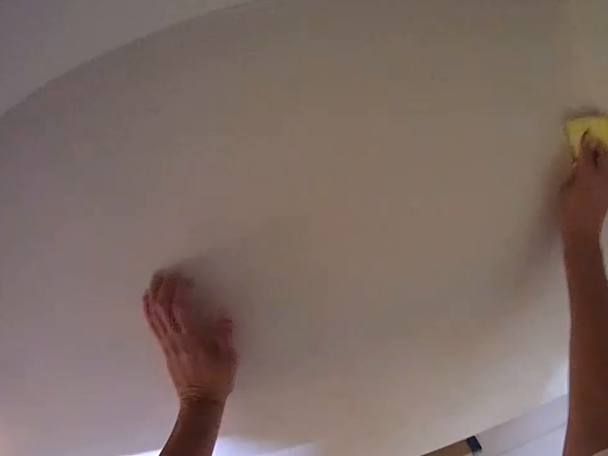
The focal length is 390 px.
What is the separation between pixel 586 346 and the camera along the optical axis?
30.1 centimetres

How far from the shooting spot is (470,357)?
0.451m

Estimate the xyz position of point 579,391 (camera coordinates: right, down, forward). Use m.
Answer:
(0.258, 0.157, 0.281)

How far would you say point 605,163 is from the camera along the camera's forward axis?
366 millimetres

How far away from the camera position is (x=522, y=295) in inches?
17.22

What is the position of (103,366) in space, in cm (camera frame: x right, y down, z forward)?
(-39.2, 23.3, 63.0)

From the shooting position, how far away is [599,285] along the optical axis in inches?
12.76

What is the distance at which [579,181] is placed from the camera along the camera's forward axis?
377 mm

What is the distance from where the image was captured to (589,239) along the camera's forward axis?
1.155 feet

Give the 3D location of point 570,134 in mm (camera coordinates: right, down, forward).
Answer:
(326, -131, 402)

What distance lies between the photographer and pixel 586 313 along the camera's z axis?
320mm

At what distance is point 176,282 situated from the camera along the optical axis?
384 millimetres
